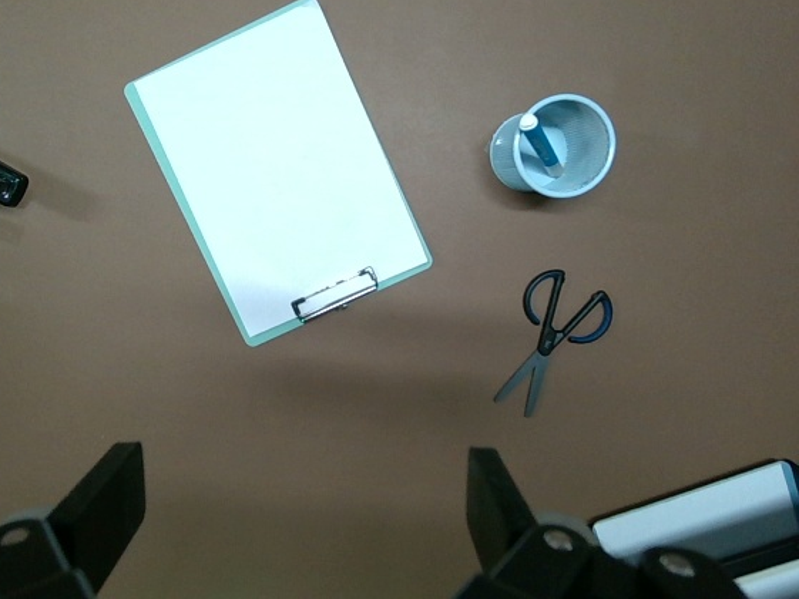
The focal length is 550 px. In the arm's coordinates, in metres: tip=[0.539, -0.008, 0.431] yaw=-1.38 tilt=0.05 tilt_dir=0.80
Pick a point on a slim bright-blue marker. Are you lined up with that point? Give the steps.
Slim bright-blue marker: at (536, 144)
Spot straight below the gripper: (343, 285)
Error right in the image ≈ 0.185 m
Error up in the image ≈ 0.139 m
Image right, in the arm's axes = (cos(yaw), sin(yaw)) = (cos(-1.38), sin(-1.38)) = (0.190, -0.982)
Image up, in the arm's axes = (-sin(yaw), cos(yaw)) = (0.982, 0.190)
Move = error right × image right + error up × image up = 0.185 × (0.190, -0.982) + 0.139 × (0.982, 0.190) = (0.172, -0.155) m
Goal = tip + move = (0.539, -0.008) + (0.172, -0.155) = (0.711, -0.163) m
Length of the move = √(0.172² + (-0.155)²) = 0.232 m
Lined up (within 0.02 m)? 0.232 ≥ 0.02, so no
